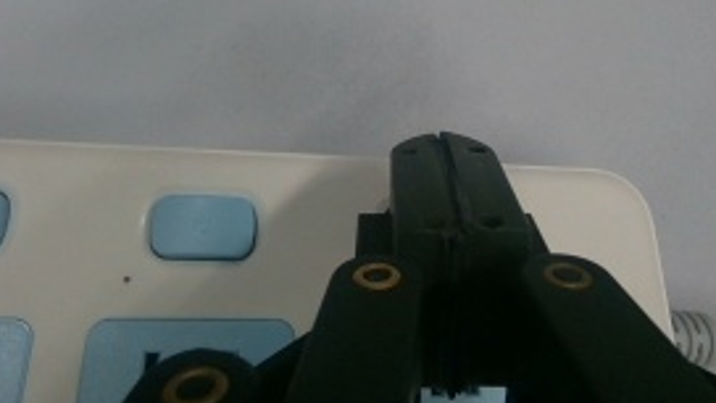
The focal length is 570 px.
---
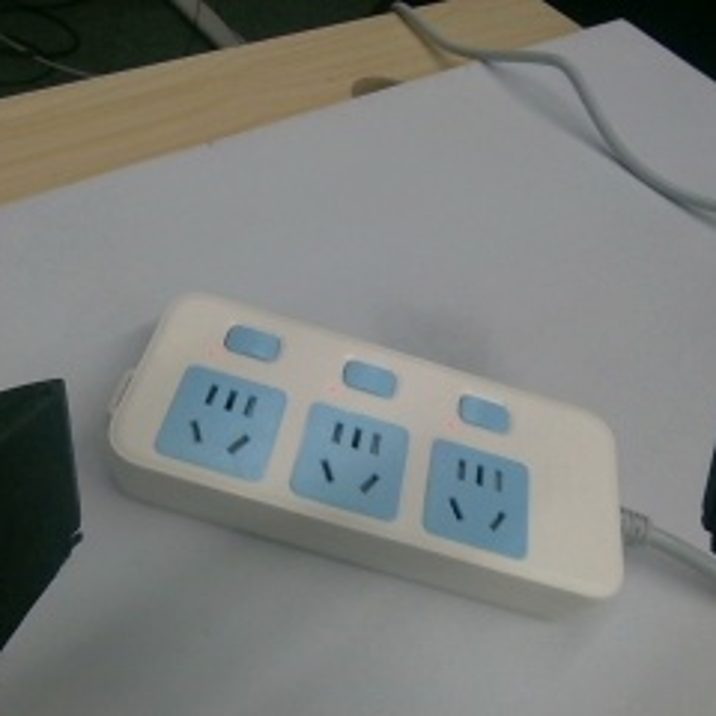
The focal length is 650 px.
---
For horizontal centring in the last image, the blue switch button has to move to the left.
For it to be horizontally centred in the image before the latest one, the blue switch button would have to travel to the right.
